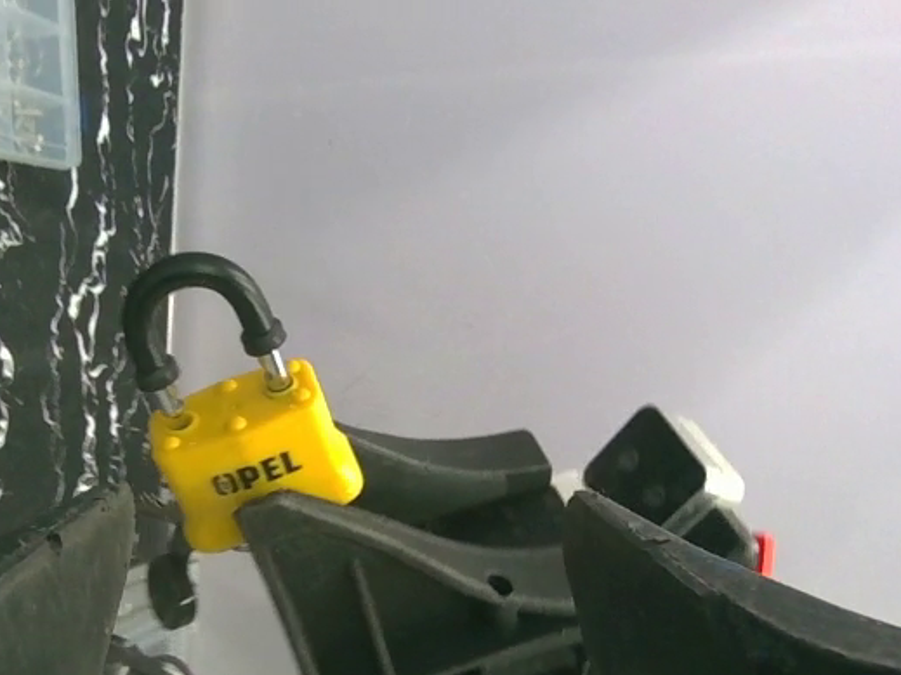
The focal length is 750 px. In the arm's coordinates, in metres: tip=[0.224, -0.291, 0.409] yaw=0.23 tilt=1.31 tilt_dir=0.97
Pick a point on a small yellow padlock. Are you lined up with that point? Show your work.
Small yellow padlock: at (249, 443)
Going straight down, the gripper lands: left of the image
Gap right in the image ≈ 0.023 m
Gap up in the image ≈ 0.006 m
Image right, in the arm's axes = (cos(yaw), sin(yaw)) = (cos(0.23), sin(0.23)) = (0.974, 0.228)
Image up, in the arm's axes = (-sin(yaw), cos(yaw)) = (-0.228, 0.974)
Move = gap right * image right + gap up * image up = 0.023 * (0.974, 0.228) + 0.006 * (-0.228, 0.974) = (0.021, 0.011) m
New position = tip + move = (0.224, -0.291) + (0.021, 0.011) = (0.245, -0.280) m
Length of the move = sqrt(0.021^2 + 0.011^2) = 0.024 m
Lined up (within 0.02 m)? 0.024 >= 0.02, so no
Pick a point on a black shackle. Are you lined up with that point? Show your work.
Black shackle: at (209, 271)
Going straight down, the gripper lands: left of the image
Gap right in the image ≈ 0.016 m
Gap up in the image ≈ 0.047 m
Image right, in the arm's axes = (cos(yaw), sin(yaw)) = (cos(0.23), sin(0.23)) = (0.974, 0.228)
Image up, in the arm's axes = (-sin(yaw), cos(yaw)) = (-0.228, 0.974)
Move = gap right * image right + gap up * image up = 0.016 * (0.974, 0.228) + 0.047 * (-0.228, 0.974) = (0.005, 0.049) m
New position = tip + move = (0.224, -0.291) + (0.005, 0.049) = (0.229, -0.242) m
Length of the move = sqrt(0.005^2 + 0.049^2) = 0.049 m
Lined up (within 0.02 m)? 0.049 >= 0.02, so no
